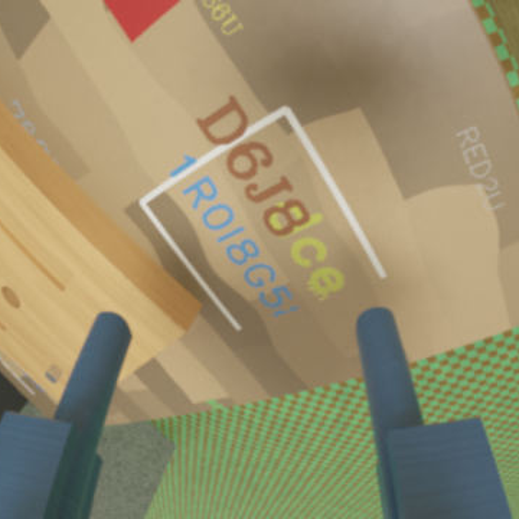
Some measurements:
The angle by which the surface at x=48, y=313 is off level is 0°.
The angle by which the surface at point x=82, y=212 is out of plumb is 0°.
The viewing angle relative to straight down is 36°.
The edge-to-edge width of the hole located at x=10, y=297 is 0.019m.
